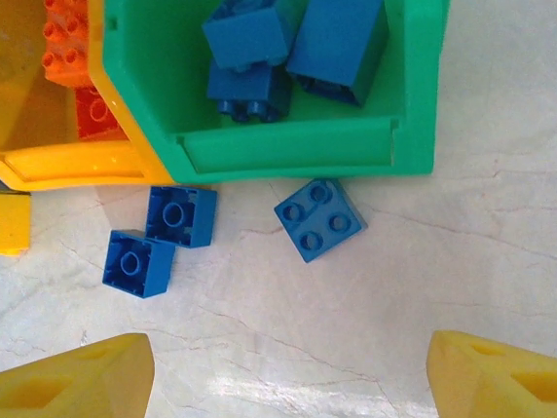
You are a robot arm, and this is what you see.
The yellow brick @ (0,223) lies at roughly 25 centimeters from the camera.
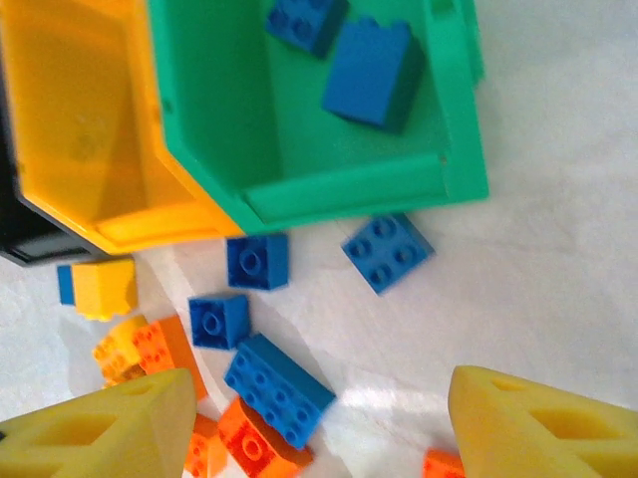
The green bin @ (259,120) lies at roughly 21 centimeters from the camera.
